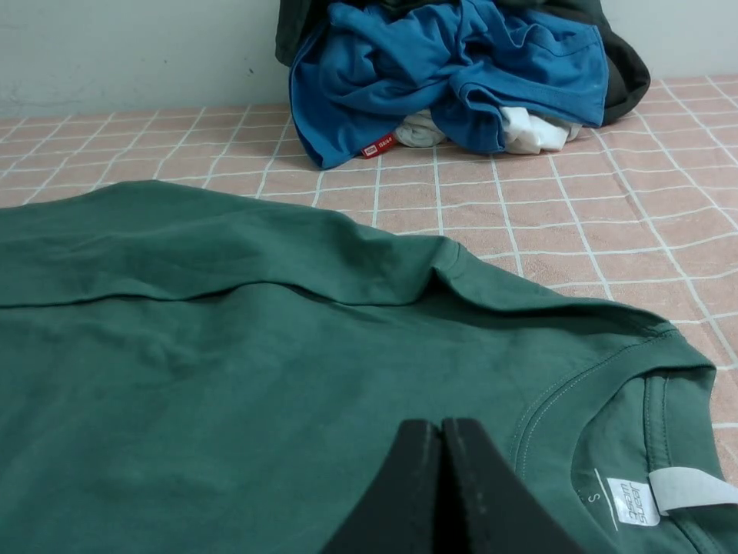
Prompt: Let me know the depth of the spot at (113, 423). Reply in plain English.
Response: Maybe 0.351 m.

Prompt: Where along the depth axis is the spot at (117, 105), counting from the camera? Reply in plain English.
Response: The spot at (117, 105) sits about 0.785 m away.

Prompt: Is the spot at (86, 453) less than 0.14 m away from where the picture was taken?
Response: no

